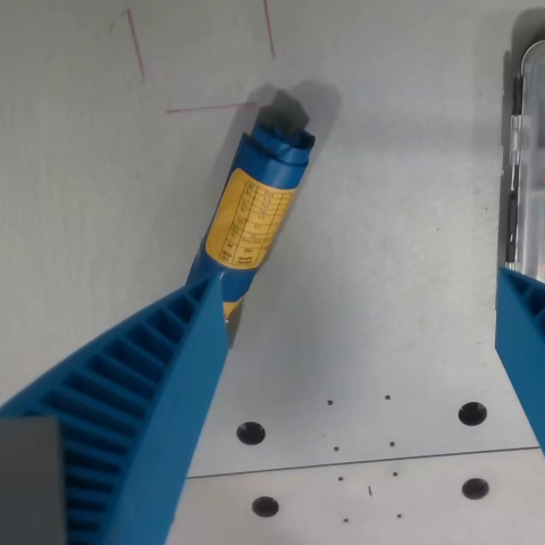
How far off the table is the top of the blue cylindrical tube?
About 3.5 cm.

